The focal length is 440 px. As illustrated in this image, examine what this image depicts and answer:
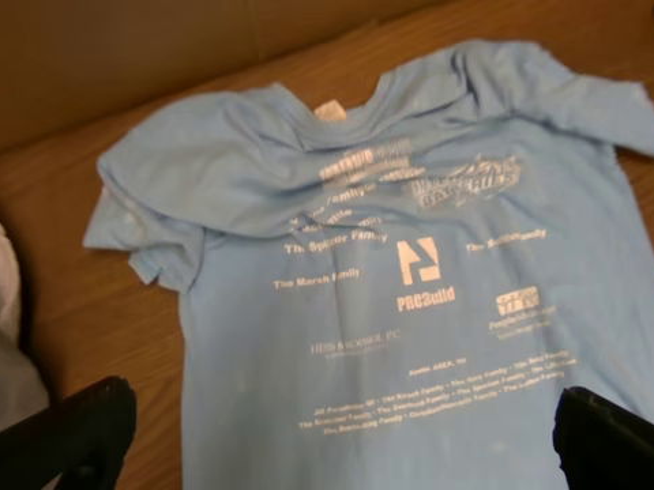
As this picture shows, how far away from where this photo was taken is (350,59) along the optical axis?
0.46 m

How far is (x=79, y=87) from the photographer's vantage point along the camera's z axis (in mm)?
389

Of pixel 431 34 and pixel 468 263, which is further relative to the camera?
pixel 431 34

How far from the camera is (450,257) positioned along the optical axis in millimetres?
418

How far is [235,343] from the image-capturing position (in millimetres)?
398

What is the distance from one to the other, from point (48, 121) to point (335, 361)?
1.119 ft

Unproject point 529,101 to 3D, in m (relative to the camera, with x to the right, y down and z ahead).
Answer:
(0.198, -0.140, 0.422)

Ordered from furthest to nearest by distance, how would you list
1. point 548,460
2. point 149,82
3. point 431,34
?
point 431,34, point 149,82, point 548,460

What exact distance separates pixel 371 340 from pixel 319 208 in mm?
130

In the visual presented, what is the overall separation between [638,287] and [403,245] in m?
0.24

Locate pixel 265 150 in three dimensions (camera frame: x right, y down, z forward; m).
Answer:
(-0.056, -0.086, 0.408)

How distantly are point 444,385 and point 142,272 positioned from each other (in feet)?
0.95

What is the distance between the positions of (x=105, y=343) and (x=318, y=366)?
0.19 metres

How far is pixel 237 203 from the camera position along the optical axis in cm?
39.9

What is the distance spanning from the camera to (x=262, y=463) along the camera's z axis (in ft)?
1.24

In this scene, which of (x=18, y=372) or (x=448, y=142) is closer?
(x=18, y=372)

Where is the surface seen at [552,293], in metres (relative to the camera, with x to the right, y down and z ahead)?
(0.217, 0.047, 0.414)

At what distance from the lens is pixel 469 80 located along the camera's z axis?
42.9 centimetres

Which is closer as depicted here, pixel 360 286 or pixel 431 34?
pixel 360 286

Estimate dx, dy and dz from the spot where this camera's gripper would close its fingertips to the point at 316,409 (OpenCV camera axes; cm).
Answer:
(-1.2, 11.0, 29.3)

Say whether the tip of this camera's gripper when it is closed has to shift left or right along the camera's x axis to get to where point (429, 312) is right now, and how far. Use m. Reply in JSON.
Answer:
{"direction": "right", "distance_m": 0.092}

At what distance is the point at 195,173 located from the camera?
0.39 metres

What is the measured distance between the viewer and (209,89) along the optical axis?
44.8 centimetres

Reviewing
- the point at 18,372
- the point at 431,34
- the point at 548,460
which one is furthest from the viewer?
the point at 431,34

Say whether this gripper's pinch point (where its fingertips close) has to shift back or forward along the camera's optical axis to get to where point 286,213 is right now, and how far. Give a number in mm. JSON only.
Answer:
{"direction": "forward", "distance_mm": 308}

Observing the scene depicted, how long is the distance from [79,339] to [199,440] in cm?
13.7

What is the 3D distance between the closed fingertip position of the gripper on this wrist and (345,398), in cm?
31.3
